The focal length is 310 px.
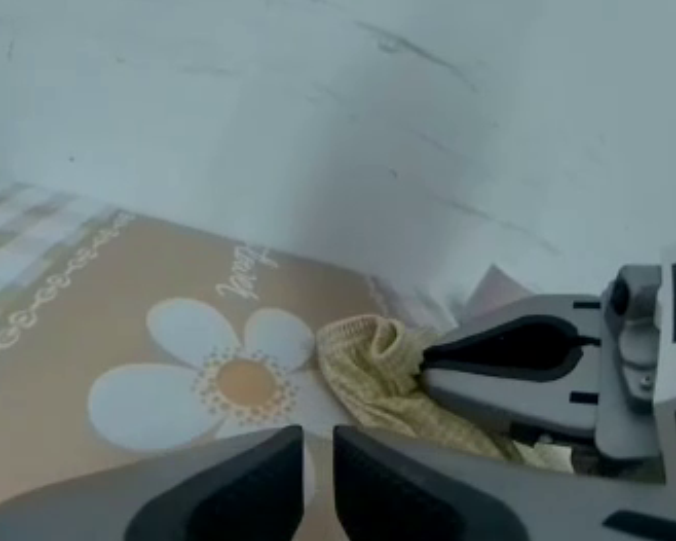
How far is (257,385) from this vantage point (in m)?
0.188

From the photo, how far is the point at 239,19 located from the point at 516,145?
1.239ft

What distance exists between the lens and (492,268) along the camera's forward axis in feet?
1.226

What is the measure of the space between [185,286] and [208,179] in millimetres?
150

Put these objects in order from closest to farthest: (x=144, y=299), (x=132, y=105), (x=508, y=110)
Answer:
(x=144, y=299), (x=132, y=105), (x=508, y=110)

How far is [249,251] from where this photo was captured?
1.148 feet

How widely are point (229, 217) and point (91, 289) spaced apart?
18.9 centimetres

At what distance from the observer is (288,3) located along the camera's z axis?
0.268m

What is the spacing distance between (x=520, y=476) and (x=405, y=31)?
15.76 inches

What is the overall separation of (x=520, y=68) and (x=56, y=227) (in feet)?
1.879

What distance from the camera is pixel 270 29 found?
277mm

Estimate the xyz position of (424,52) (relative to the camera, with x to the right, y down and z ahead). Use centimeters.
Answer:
(10.3, -25.2, 31.5)

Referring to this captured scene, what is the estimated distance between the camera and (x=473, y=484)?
6.2 centimetres

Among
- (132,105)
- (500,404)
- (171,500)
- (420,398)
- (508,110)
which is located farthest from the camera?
(508,110)

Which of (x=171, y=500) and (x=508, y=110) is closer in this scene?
(x=171, y=500)

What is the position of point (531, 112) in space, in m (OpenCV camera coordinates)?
(0.266, -0.216, 0.367)

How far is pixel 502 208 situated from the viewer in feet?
1.396

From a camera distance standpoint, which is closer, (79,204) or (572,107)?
(79,204)

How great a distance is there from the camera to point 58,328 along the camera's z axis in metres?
0.153

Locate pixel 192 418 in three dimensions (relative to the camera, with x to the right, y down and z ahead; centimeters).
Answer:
(-7.9, 8.1, 14.8)

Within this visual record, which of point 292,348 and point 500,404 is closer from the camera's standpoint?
point 500,404

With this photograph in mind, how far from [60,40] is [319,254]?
0.413m

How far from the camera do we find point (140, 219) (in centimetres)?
31.7
